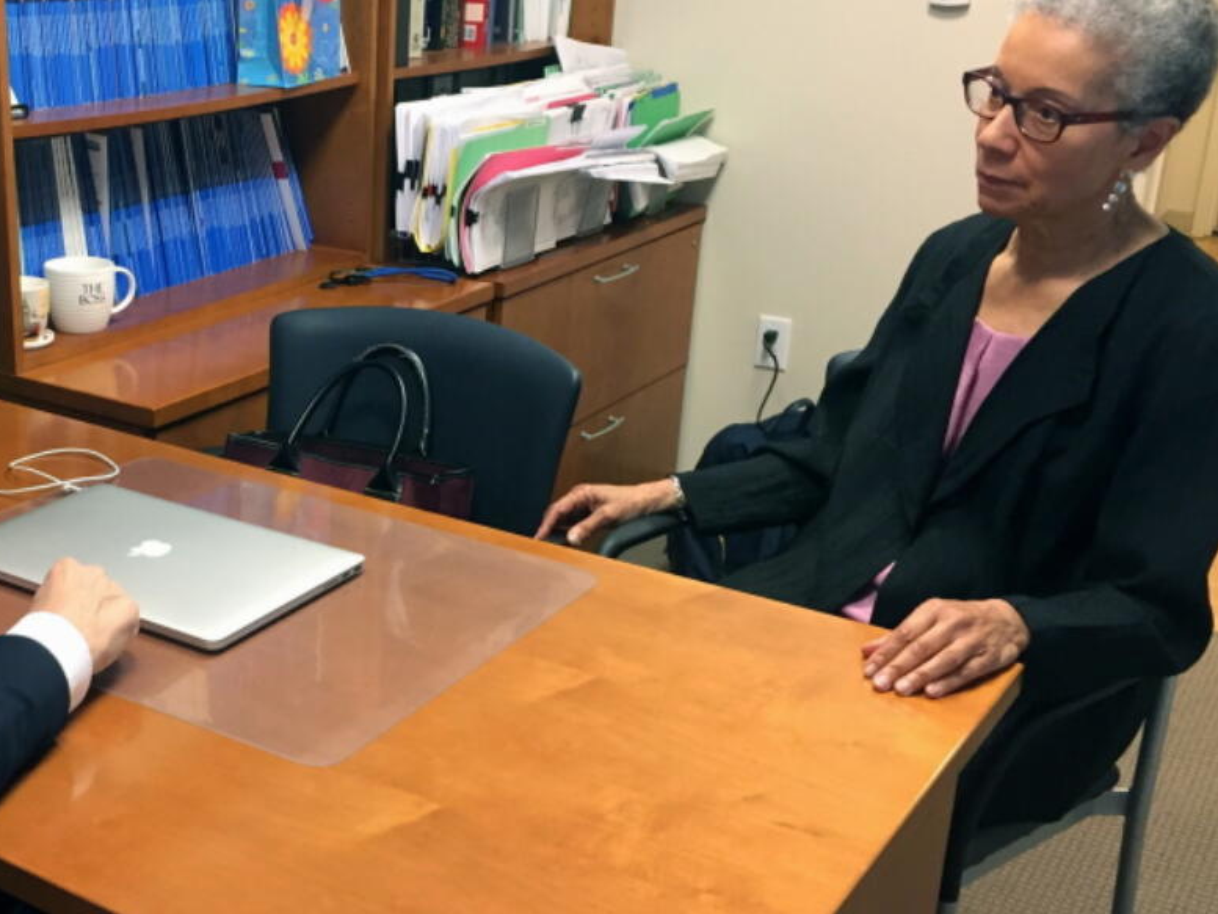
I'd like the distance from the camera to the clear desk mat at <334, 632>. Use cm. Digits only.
187
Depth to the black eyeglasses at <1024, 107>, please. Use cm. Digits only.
206
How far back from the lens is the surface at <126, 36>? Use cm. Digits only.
288
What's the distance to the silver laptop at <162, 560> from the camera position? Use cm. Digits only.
196
